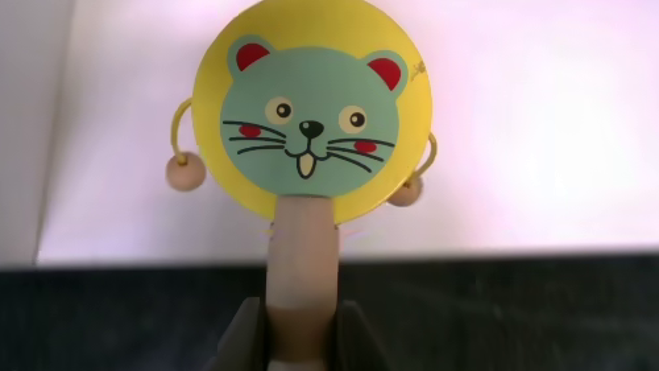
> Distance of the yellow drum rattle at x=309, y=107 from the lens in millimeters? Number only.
92
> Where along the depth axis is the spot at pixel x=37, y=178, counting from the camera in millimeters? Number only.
146
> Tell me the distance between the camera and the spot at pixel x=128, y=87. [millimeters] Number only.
168
